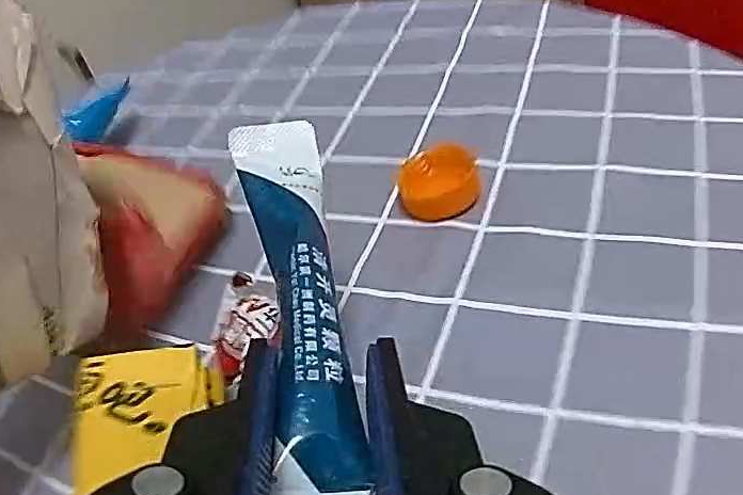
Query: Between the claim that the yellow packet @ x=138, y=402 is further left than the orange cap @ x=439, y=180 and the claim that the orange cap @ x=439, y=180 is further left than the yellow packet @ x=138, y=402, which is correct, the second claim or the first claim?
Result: The first claim
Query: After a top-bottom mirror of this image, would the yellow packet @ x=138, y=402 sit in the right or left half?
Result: Left
